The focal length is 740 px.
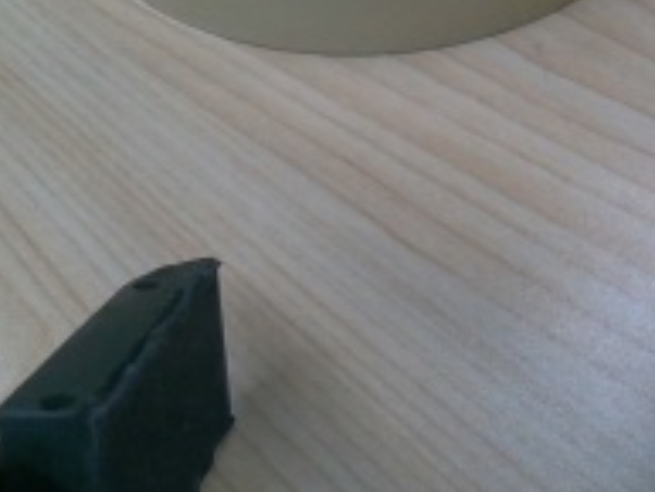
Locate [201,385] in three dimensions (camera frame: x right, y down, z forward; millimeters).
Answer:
(-14, 16, 85)

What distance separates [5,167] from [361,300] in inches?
2.61

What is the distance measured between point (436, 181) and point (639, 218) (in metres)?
0.03

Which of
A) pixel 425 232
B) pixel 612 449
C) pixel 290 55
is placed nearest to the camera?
pixel 612 449

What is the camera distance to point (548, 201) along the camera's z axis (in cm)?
11.7

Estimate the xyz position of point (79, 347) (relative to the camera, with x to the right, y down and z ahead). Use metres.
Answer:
(-0.023, 0.010, 0.073)

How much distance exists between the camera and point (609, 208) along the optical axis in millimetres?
115

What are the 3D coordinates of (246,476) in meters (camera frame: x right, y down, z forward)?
(-0.011, 0.031, 0.101)

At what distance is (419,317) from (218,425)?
3.2 centimetres

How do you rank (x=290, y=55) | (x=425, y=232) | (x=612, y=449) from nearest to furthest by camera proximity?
(x=612, y=449), (x=425, y=232), (x=290, y=55)

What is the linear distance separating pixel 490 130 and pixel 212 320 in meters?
0.06

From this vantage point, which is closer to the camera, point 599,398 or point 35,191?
point 599,398

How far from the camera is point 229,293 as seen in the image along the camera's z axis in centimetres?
11.6

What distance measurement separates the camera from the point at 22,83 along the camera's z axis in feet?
0.47

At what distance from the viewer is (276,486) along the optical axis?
100 millimetres

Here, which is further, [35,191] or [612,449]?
[35,191]

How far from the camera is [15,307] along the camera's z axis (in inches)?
4.67

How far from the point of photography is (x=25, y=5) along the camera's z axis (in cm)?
15.2

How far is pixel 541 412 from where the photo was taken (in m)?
0.10

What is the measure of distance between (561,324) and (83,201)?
0.261ft

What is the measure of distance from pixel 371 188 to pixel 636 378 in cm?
5.1

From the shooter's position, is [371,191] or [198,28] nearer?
[371,191]

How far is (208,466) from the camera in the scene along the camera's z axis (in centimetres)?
9.3
